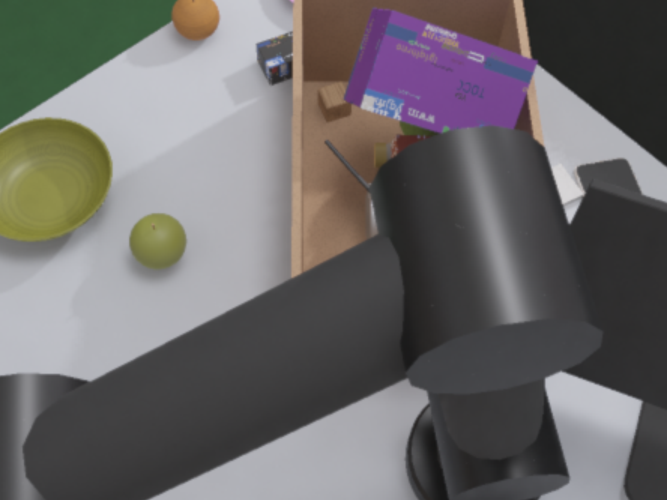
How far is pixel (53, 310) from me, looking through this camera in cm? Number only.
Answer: 105.1
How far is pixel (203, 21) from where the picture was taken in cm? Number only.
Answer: 118.8
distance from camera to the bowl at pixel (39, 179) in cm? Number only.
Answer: 112.4
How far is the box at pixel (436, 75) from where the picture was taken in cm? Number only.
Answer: 93.7
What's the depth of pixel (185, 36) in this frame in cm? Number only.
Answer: 120.8
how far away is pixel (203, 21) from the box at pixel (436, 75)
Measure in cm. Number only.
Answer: 38.9
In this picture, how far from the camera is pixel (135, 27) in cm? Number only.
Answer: 242.0
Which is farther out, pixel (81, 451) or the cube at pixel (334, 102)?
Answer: cube at pixel (334, 102)
